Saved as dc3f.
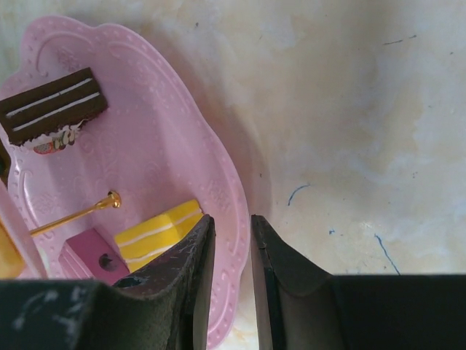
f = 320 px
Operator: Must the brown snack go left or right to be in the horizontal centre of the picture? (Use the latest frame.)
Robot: right
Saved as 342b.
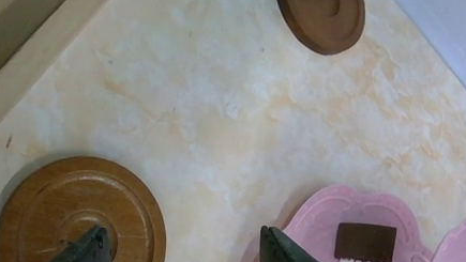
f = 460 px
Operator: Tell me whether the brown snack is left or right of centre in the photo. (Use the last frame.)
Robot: right
